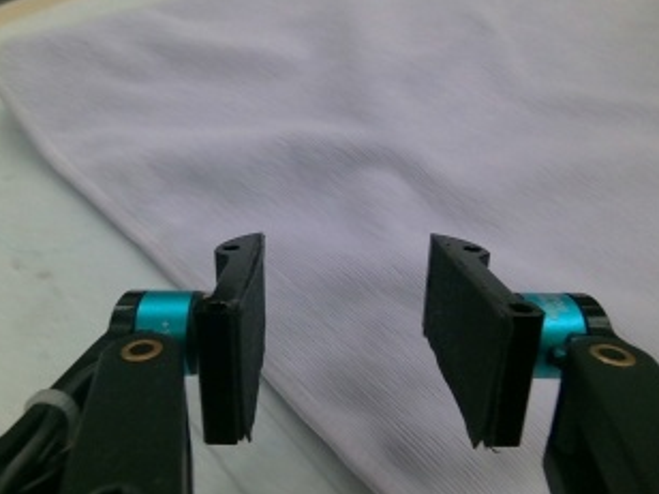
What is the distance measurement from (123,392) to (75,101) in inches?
9.21

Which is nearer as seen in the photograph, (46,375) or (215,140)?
(46,375)

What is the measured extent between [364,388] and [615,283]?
4.04 inches

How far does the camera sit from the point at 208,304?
74 mm

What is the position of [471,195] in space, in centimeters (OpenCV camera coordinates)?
(6.0, -2.2, 20.1)

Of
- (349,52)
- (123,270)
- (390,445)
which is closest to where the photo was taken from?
(390,445)

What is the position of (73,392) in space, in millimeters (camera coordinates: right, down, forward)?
(-37, 21, 65)

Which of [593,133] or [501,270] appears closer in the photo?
[501,270]

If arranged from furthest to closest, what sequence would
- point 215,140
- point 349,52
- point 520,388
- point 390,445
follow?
point 349,52
point 215,140
point 390,445
point 520,388

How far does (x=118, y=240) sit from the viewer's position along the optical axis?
0.186 meters

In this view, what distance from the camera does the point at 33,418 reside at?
2.32 inches

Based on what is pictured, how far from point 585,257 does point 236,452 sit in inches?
5.75

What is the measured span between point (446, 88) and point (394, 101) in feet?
0.097

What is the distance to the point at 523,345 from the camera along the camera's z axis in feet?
0.242

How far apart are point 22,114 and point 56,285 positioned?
0.118 metres

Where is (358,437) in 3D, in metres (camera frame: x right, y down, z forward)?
(0.009, 0.058, 0.142)

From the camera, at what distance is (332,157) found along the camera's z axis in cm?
21.5

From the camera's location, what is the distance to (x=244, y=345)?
0.077 metres

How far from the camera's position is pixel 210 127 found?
8.96 inches

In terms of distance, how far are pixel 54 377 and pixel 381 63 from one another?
8.67 inches

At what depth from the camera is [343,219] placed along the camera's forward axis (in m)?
0.193

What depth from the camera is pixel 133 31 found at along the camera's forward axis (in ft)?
0.931

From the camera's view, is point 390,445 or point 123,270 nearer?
point 390,445
